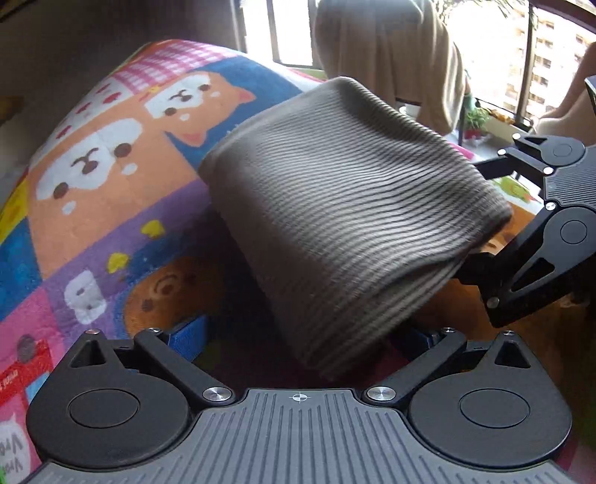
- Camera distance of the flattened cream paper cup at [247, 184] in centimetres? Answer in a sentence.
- The camera can't see the flattened cream paper cup from here.
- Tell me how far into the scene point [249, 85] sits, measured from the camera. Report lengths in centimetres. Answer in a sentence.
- I'd estimate 33.6 centimeters.
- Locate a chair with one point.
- [391, 56]
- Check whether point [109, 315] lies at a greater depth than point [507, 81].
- No
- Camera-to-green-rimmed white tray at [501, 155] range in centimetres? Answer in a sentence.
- No green-rimmed white tray in view, so I can't say.
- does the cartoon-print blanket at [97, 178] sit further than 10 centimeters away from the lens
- Yes
